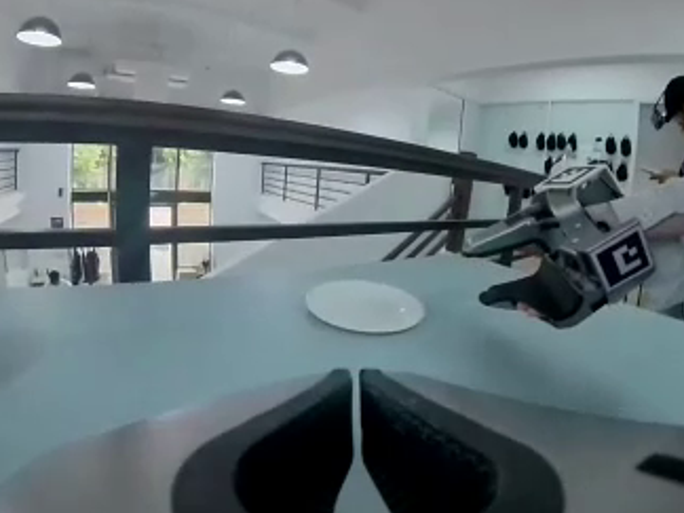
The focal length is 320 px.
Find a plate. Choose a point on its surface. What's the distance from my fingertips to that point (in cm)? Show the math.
Where the fingertips would meet: pixel (371, 364), depth ≈ 11.0 cm
Plate: pixel (351, 307), depth ≈ 41.2 cm
Ahead = object depth - fingertip depth = 41.2 - 11.0 = 30.2 cm
Right of the fingertips ≈ -0.6 cm
Down from the fingertips ≈ 6.4 cm
Straight-line distance = √(ahead² + right² + down²) = √(30.2² + (-0.6)² + 6.4²) = 30.9 cm
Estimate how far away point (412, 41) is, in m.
3.85
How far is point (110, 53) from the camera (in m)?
4.75
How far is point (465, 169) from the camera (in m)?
0.99
